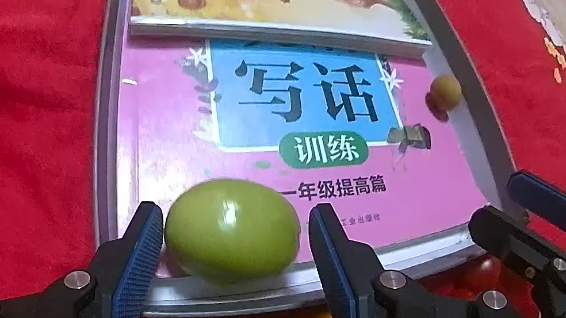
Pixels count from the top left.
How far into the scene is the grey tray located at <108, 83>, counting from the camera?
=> 15.2 cm.
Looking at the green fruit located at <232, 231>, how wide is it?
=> It measures about 4.8 cm.
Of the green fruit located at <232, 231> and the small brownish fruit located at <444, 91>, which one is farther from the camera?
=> It would be the small brownish fruit.
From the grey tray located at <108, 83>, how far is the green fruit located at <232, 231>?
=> Estimated: 8.8 cm.
